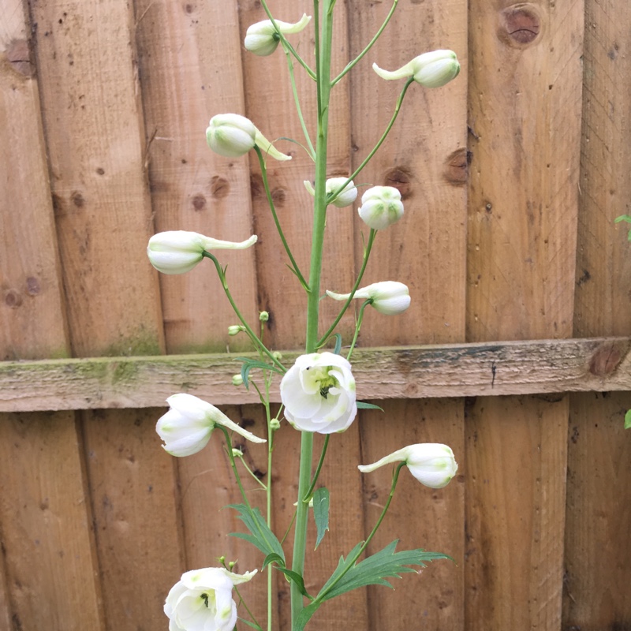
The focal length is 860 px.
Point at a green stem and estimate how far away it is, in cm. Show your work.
Location: (276, 218)
Opposite edges: (254, 146), (306, 288)
Apparent span = √((306 − 254)² + (288 − 146)²) = 151 px
Real span ≈ 6.1 cm
Distance = focal length × real span ÷ apparent span = 860 × 6.1 ÷ 151 = 34.7 cm
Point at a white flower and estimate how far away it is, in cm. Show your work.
Location: (192, 425)
Opposite edges: (155, 425), (265, 441)
Apparent span = √((265 − 155)² + (441 − 425)²) = 111 px
Real span ≈ 4.5 cm
Distance = focal length × real span ÷ apparent span = 860 × 4.5 ÷ 111 = 34.9 cm
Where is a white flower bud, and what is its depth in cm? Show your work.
Location: (185, 249)
Opposite edges: (147, 255), (255, 240)
Apparent span = √((255 − 147)² + (255 − 240)²) = 109 px
Real span ≈ 4.5 cm
Distance = focal length × real span ÷ apparent span = 860 × 4.5 ÷ 109 = 35.5 cm
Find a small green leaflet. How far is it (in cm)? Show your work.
Location: (321, 513)
Opposite edges: (315, 548), (322, 487)
Apparent span = √((322 − 315)² + (548 − 487)²) = 61 px
Real span ≈ 2.7 cm
Distance = focal length × real span ÷ apparent span = 860 × 2.7 ÷ 61 = 38.1 cm
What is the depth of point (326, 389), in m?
0.336
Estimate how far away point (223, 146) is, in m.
0.351
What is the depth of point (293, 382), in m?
0.327
